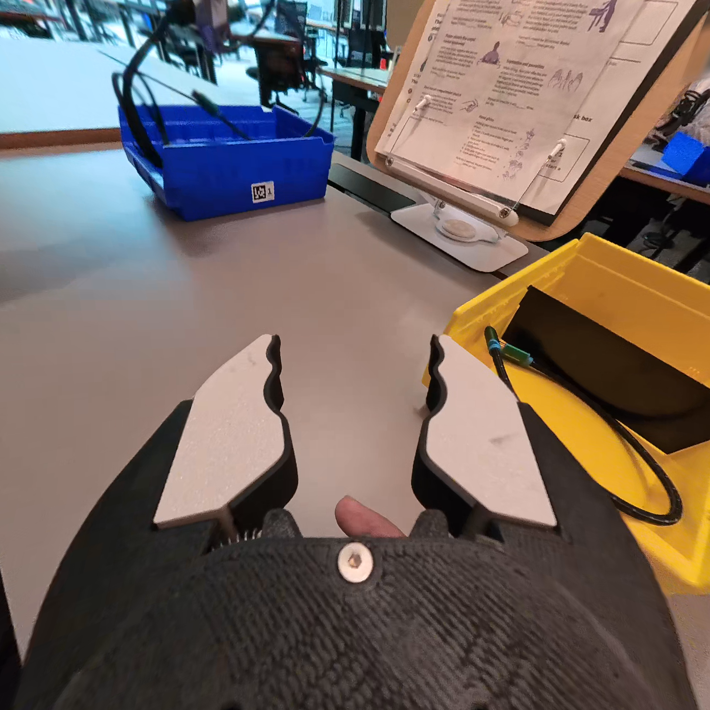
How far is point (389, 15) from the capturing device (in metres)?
1.568

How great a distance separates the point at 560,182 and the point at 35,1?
19.170 feet

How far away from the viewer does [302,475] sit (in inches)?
9.20

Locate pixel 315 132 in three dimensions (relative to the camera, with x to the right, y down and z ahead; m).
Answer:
(-0.073, -0.408, 0.547)

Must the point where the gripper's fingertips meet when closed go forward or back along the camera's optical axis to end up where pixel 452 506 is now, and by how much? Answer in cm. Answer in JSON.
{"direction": "back", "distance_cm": 7.7}

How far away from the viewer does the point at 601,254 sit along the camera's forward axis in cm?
36.1

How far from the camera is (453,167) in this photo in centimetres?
40.6

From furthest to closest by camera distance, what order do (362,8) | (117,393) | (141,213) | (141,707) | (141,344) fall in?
(362,8), (141,213), (141,344), (117,393), (141,707)

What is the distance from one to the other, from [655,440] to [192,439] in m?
0.397

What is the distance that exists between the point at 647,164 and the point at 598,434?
162.5cm

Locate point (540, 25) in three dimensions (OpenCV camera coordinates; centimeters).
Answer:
(21.5, -38.2, 34.6)

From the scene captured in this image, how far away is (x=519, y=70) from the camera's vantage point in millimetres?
361

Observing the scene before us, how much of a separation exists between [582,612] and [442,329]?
0.341 metres

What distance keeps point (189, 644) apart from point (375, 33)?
15.964ft

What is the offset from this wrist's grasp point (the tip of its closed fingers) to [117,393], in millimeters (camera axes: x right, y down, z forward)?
(-207, 41, 115)

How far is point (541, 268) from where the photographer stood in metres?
0.311

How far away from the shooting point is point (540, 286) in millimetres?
345

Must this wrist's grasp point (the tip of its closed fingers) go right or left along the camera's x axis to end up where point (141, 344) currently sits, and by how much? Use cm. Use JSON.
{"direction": "left", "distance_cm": 21.3}

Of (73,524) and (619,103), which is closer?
(73,524)

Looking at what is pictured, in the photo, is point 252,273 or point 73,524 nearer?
point 73,524

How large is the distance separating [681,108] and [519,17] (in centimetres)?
186.8

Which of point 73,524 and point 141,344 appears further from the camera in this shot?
point 141,344

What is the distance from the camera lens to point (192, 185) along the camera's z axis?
16.61 inches

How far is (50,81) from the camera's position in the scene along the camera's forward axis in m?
0.801

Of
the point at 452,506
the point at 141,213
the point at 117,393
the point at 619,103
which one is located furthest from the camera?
the point at 141,213

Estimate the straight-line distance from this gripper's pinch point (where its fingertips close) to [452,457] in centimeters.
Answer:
8.3

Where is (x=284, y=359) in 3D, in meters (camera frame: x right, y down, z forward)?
(-0.072, 0.004, 0.308)
